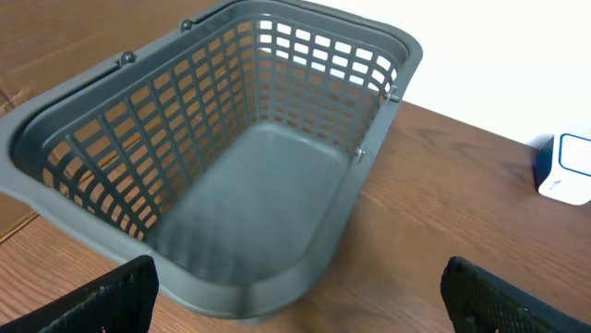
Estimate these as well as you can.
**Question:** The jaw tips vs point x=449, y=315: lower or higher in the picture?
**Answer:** Higher.

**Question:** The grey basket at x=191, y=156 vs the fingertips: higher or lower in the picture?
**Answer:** Higher.

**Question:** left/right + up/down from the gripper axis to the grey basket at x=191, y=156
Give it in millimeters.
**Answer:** Left by 176 mm / down by 132 mm.

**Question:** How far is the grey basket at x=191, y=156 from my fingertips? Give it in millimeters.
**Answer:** 441 mm.

